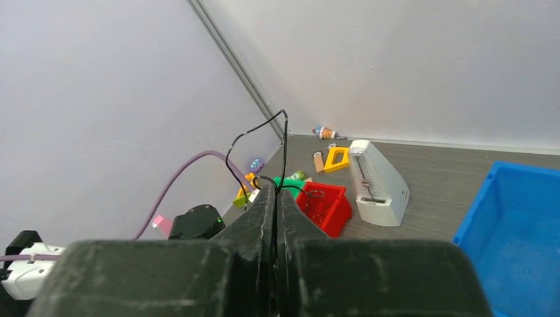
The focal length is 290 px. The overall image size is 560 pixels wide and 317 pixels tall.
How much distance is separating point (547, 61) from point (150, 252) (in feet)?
2.206

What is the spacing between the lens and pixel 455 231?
21.64 inches

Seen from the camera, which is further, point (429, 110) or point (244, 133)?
point (244, 133)

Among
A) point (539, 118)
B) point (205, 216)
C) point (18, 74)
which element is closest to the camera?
point (205, 216)

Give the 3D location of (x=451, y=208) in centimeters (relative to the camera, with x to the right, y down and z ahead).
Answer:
(35.1, 10.1, 58.7)

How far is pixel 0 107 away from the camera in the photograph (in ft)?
2.077

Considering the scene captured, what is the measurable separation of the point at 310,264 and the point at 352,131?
910 millimetres

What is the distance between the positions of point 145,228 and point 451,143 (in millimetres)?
891

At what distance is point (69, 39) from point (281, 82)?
0.585m

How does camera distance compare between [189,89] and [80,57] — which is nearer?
[80,57]

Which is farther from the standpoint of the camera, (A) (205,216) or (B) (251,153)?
(B) (251,153)

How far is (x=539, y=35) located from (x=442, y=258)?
2.061ft

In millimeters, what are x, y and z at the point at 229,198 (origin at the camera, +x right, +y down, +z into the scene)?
(-192, 143, 1052)

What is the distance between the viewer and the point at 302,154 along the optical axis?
0.990 meters

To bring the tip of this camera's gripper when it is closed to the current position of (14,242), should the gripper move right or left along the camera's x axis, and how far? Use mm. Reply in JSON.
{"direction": "left", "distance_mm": 381}

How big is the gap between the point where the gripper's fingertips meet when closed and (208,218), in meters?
0.241

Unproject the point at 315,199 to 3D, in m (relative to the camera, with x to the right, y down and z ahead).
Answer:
(0.090, 0.104, 0.752)

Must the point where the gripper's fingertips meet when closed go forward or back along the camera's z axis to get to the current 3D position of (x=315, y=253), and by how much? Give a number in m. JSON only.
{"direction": "back", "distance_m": 0.116}

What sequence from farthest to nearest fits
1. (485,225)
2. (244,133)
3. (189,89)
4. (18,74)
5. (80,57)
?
(244,133) > (189,89) > (80,57) > (18,74) > (485,225)

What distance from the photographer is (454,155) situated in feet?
2.212

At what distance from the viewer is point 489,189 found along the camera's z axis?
1.543 feet

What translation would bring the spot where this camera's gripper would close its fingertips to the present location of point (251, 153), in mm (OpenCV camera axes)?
(-114, -40, 950)

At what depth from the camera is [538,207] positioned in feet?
1.576

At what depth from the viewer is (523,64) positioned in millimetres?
506

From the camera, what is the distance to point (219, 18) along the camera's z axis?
90.4 cm

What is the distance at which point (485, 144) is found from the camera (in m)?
0.656

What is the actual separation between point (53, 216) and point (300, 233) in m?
0.869
